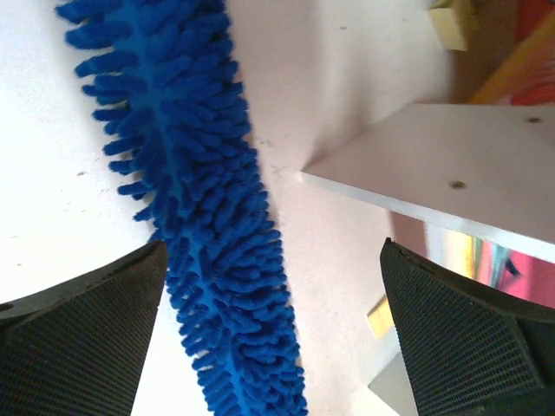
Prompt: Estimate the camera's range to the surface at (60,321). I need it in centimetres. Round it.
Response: 8cm.

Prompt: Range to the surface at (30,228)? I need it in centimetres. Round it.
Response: 19cm.

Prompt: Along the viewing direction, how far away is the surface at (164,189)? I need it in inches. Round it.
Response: 7in.

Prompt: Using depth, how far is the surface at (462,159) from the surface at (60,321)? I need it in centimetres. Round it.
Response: 24cm.

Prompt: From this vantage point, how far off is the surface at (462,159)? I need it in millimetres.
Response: 225mm.

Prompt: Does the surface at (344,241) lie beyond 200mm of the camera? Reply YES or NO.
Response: YES.

